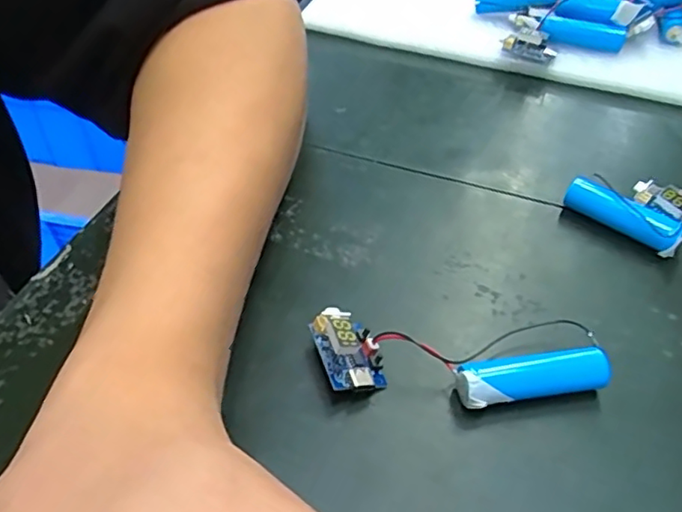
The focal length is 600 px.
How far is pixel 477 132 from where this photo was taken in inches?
12.23

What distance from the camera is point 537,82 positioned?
0.35m

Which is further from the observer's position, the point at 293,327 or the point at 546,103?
the point at 546,103

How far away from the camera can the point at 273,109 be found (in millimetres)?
228

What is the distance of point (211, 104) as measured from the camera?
209mm

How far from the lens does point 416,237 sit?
0.841 ft

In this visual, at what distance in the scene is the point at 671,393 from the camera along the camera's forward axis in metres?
0.20

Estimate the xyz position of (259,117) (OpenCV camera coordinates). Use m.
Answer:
(-0.030, -0.051, 0.220)

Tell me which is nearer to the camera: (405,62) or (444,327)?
(444,327)

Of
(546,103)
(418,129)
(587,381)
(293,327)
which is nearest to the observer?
(587,381)

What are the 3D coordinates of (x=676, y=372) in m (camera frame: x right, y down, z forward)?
(0.120, 0.042, 0.211)

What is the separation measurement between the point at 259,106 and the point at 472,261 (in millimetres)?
106

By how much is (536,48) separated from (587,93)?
0.128 feet

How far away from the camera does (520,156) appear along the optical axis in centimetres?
29.8

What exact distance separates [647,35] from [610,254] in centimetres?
18.7

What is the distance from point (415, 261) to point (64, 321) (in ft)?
0.45

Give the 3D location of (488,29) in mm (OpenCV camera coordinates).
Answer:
(95, -145, 382)

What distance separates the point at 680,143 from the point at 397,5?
0.74 metres

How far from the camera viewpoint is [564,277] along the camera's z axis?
24.2cm

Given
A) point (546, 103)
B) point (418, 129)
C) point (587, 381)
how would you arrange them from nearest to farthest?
point (587, 381), point (418, 129), point (546, 103)

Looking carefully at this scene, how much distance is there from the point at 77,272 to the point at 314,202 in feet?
0.34

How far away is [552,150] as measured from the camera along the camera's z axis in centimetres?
30.4
